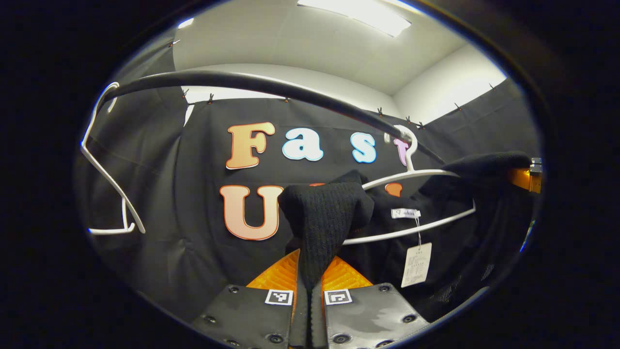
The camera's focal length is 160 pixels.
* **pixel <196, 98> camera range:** 834 millimeters
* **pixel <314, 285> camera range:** 76 millimeters
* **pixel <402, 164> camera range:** 994 millimeters
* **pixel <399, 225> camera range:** 192 millimeters
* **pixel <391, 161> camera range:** 973 millimeters
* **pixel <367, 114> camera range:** 179 millimeters
